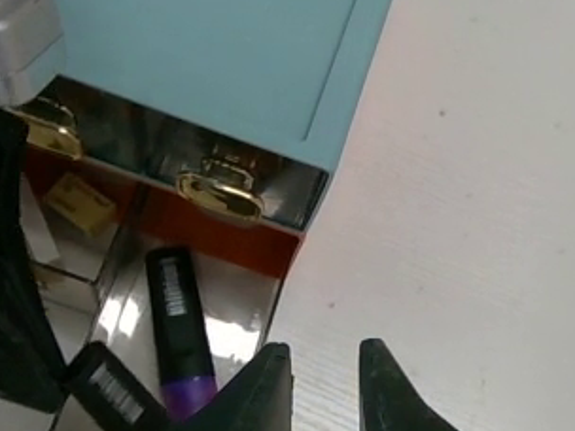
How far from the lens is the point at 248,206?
0.318 meters

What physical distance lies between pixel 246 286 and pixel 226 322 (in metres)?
0.024

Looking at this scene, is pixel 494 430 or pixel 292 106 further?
pixel 494 430

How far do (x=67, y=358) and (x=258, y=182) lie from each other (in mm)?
153

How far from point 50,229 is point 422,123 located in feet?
0.777

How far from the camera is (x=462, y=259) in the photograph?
1.480 feet

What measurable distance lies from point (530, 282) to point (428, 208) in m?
0.078

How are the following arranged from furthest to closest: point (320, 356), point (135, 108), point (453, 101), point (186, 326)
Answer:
point (453, 101) → point (320, 356) → point (186, 326) → point (135, 108)

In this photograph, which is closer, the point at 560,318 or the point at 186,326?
the point at 186,326

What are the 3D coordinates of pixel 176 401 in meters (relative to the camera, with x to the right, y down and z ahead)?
(-0.055, 0.093, 0.374)

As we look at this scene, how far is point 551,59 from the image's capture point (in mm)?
523

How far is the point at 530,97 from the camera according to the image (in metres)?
0.507

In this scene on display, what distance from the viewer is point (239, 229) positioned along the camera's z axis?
425mm

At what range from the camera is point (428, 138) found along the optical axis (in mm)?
482

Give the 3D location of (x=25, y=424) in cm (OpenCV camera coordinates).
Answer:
(-13.1, 10.5, 38.1)

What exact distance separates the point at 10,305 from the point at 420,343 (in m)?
0.230

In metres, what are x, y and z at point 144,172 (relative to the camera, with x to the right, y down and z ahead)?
(-0.066, -0.019, 0.356)

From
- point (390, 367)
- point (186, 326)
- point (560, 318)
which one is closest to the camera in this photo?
point (390, 367)

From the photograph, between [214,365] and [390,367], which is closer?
[390,367]

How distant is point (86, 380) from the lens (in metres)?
0.324

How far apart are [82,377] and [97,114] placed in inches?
4.37

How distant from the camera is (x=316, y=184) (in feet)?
1.012

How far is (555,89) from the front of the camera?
513 millimetres
